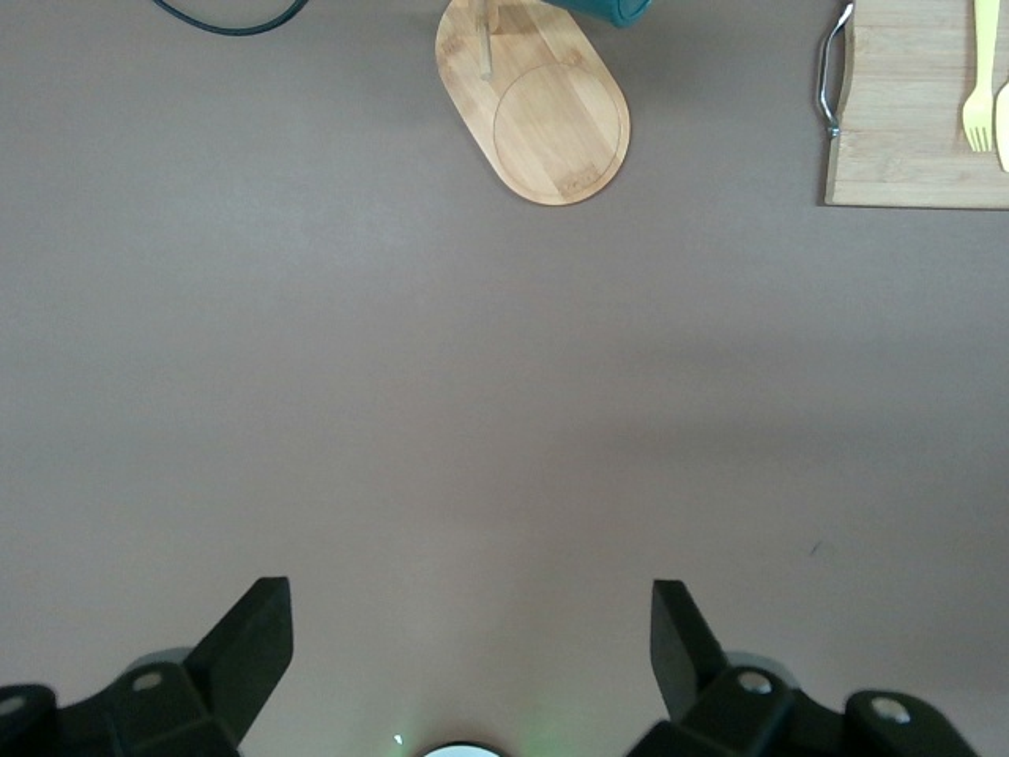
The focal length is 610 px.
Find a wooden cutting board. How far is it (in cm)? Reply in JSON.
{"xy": [547, 119], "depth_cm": 57.1}
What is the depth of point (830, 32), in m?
0.56
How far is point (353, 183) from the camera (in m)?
0.59
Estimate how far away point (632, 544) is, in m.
0.65
